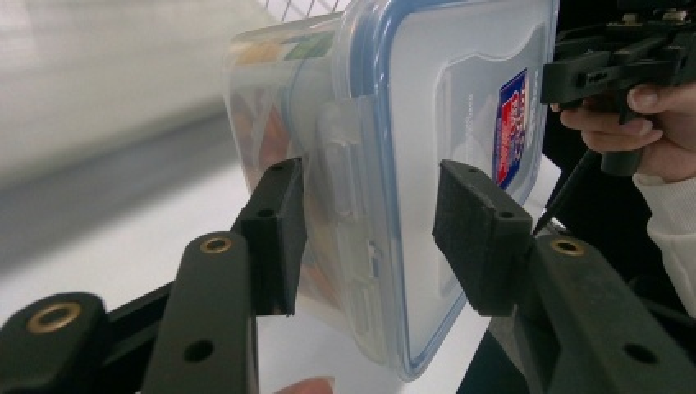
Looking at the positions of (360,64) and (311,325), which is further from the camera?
(311,325)

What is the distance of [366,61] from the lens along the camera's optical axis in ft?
0.296

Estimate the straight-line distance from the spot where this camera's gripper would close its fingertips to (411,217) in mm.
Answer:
17

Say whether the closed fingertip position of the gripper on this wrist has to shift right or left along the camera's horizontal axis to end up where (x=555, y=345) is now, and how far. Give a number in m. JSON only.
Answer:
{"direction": "right", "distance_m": 0.029}

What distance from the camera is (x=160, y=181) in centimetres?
23.5

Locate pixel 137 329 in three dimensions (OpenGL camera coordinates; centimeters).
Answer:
(-4.1, -2.6, -6.9)

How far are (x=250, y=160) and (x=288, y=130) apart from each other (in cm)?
4.0

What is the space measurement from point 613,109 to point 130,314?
298 millimetres

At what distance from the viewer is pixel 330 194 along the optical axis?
116 mm

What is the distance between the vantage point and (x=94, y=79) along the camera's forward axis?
0.788ft

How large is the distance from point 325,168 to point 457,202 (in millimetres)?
41

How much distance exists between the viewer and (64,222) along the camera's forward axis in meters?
0.197

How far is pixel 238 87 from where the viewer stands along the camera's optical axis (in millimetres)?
137

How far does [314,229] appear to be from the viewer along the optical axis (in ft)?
0.446

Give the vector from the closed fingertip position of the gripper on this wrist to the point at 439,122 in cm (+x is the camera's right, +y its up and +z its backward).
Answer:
(2.5, 3.5, -2.3)

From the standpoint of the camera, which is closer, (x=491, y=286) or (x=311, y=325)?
(x=491, y=286)

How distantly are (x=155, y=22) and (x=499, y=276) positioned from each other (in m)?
0.334

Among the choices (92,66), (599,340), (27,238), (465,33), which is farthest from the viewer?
(92,66)

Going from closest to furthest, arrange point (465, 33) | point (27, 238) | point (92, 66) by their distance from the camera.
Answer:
point (465, 33), point (27, 238), point (92, 66)

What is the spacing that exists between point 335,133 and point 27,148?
201mm

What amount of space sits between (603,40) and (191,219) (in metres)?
0.312

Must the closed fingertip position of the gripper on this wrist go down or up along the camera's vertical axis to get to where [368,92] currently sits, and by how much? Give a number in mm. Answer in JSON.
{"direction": "up", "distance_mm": 34}

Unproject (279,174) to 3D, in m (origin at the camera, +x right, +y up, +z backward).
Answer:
(-0.019, 0.006, -0.101)

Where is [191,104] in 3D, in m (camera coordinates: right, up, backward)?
(-0.116, 0.069, -0.265)

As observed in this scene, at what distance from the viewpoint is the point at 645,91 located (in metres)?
0.210

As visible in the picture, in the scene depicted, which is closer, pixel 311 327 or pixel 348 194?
pixel 348 194

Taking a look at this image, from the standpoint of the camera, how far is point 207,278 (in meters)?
0.065
